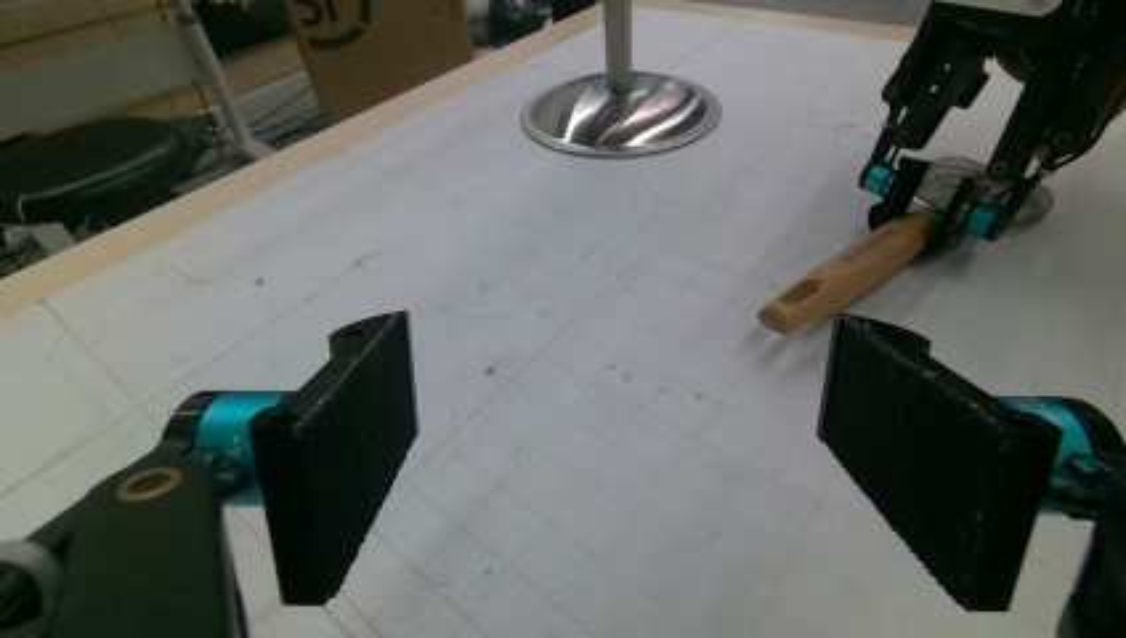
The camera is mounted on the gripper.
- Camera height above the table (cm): 19
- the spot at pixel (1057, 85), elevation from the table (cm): 8
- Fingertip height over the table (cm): 10
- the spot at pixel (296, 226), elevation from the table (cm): 0
